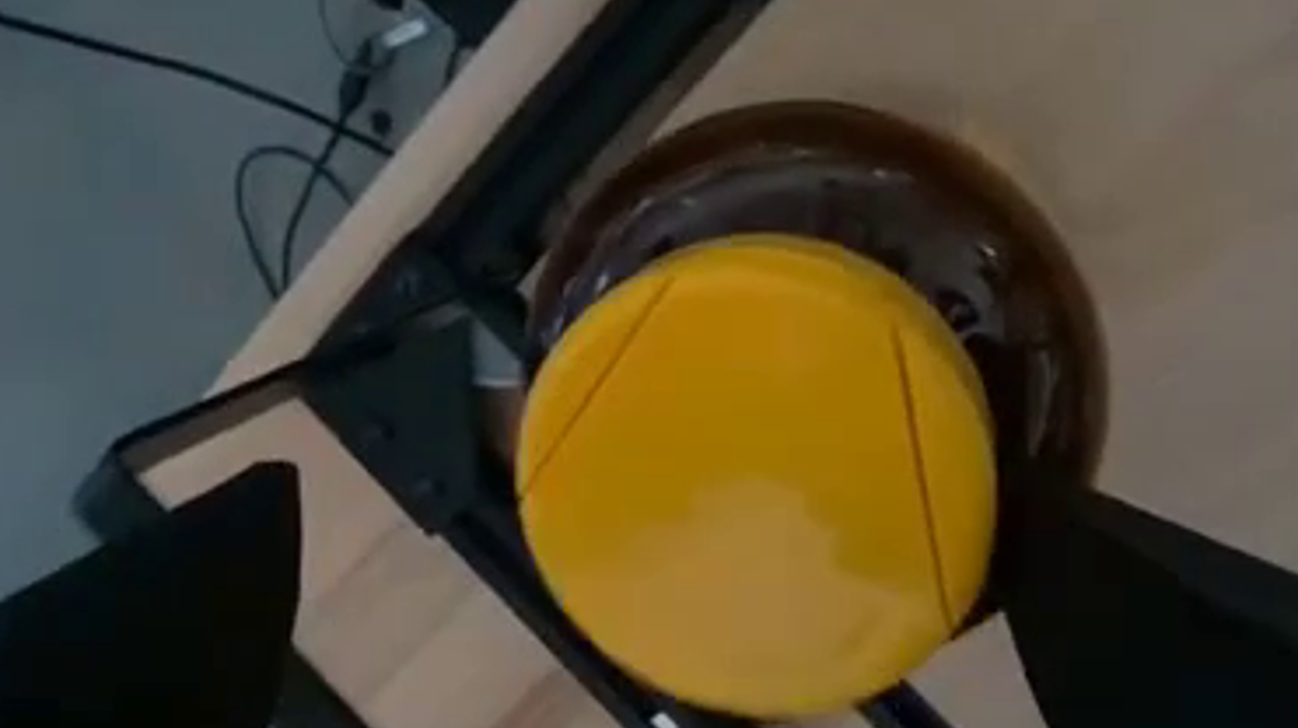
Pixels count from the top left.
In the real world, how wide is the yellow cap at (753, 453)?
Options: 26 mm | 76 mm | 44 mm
44 mm
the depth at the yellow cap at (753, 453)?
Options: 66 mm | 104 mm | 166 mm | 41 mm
104 mm
